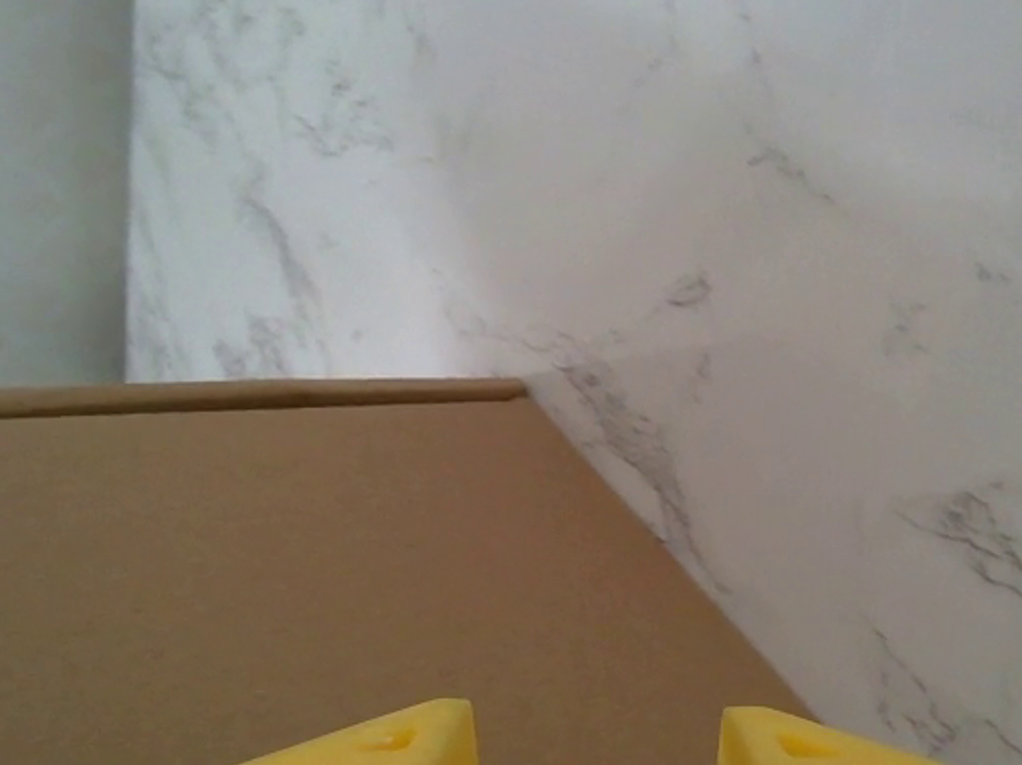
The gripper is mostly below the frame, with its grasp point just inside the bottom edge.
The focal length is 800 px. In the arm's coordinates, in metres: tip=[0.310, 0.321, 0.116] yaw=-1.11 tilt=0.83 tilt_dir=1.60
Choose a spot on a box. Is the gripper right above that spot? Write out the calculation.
Box: pixel (205, 576)
Where the gripper would land: (949, 566)
Gap right in the image: about -0.089 m
Gap up in the image: about 0.004 m
Image right, in the arm's axes = (cos(yaw), sin(yaw)) = (cos(-1.11), sin(-1.11)) = (0.445, -0.896)
Image up, in the arm's axes = (-sin(yaw), cos(yaw)) = (0.896, 0.445)
Move = gap right * image right + gap up * image up = -0.089 * (0.445, -0.896) + 0.004 * (0.896, 0.445) = (-0.036, 0.082) m
Goal = tip + move = (0.310, 0.321) + (-0.036, 0.082) = (0.274, 0.403) m
Length of the move = sqrt((-0.036)^2 + 0.082^2) = 0.090 m
Lined up (within 0.02 m)? 0.090 >= 0.02, so no
